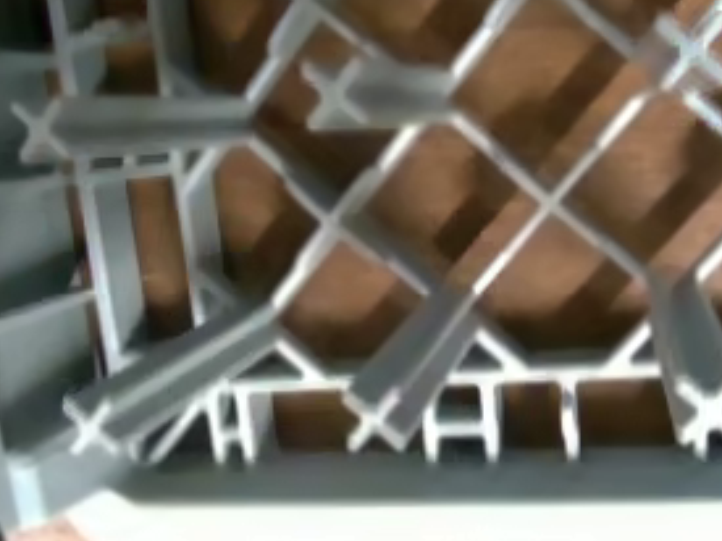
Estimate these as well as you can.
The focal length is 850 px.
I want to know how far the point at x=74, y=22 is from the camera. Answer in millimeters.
Approx. 228 millimeters
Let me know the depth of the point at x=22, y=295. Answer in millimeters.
Approx. 219 millimeters
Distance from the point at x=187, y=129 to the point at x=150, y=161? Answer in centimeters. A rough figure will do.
Approx. 5 centimeters
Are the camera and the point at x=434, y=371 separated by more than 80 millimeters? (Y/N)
Y
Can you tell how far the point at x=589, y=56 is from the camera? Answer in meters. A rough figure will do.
Approx. 0.21 meters
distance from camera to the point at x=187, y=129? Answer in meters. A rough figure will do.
Approx. 0.19 meters
